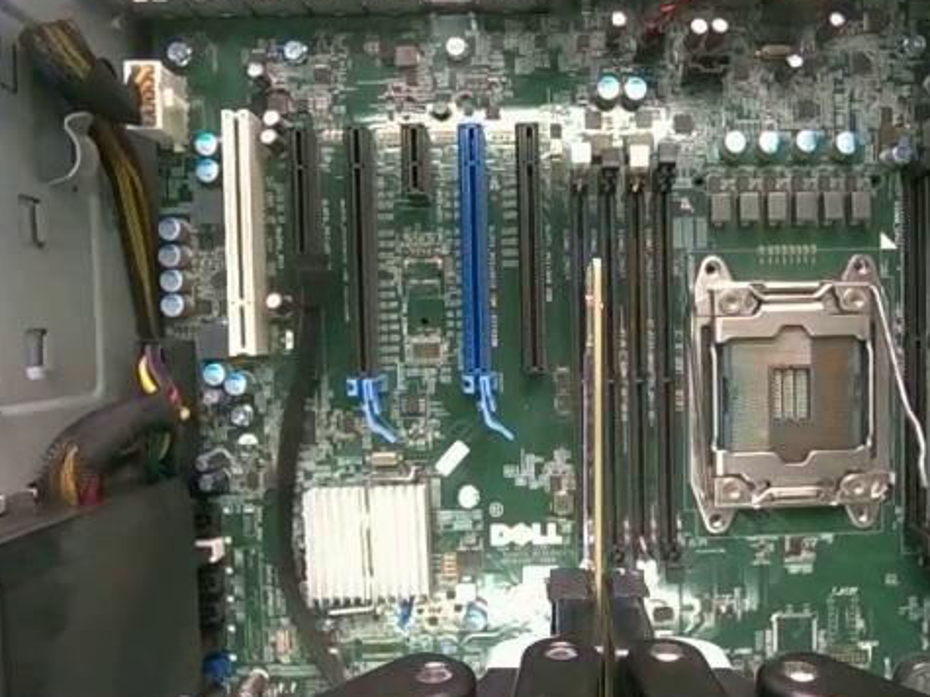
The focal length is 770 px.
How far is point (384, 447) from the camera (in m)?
0.285
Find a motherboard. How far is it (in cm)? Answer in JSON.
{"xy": [668, 318], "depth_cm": 28.5}
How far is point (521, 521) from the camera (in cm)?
28.8
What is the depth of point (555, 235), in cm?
28.4
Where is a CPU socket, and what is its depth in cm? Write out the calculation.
Pixel: (790, 367)
Endpoints: (788, 283), (791, 506)
Span in the image = √((791 − 788)² + (506 − 283)²) = 223 px
Real span ≈ 8.3 cm
Distance = focal length × real span ÷ span in the image = 770 × 8.3 ÷ 223 = 28.7 cm
